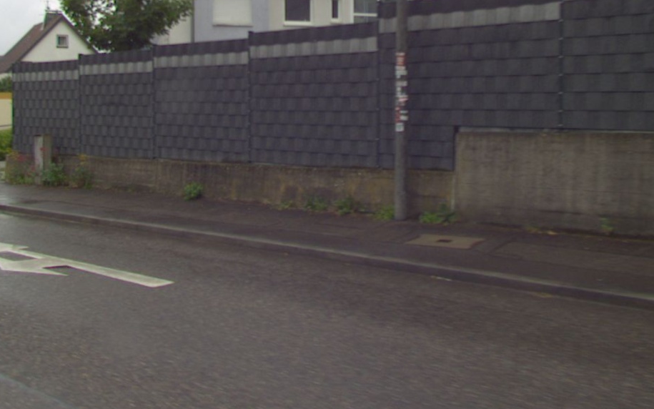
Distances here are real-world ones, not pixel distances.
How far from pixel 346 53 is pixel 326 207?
2.15 m

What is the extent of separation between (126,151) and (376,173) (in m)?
5.90

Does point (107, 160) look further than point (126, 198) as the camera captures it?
Yes

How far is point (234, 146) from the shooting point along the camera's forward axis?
11530mm

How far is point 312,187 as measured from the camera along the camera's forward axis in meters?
10.4

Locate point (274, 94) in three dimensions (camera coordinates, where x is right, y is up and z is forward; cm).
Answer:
(-83, 165, 1096)

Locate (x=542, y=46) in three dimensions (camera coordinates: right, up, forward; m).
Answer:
(2.47, 1.77, 8.18)

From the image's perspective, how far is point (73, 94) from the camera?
571 inches

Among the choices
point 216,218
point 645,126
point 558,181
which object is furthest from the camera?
point 216,218

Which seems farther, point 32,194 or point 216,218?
point 32,194

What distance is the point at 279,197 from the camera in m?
10.8

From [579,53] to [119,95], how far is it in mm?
8858

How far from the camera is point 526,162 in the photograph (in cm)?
837

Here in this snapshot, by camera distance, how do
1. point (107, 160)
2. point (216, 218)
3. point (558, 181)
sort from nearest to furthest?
point (558, 181) < point (216, 218) < point (107, 160)

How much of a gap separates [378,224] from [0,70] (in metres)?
63.3

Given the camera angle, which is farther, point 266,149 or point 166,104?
point 166,104

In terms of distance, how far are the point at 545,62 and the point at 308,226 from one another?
12.2 feet

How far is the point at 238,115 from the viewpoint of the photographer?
451 inches

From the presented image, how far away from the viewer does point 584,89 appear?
26.1ft

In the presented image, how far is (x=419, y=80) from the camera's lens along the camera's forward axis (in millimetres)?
9214

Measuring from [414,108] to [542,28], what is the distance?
1.91 meters

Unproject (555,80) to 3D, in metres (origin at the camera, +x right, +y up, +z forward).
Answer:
(2.59, 1.37, 8.13)

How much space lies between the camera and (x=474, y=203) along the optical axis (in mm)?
8832
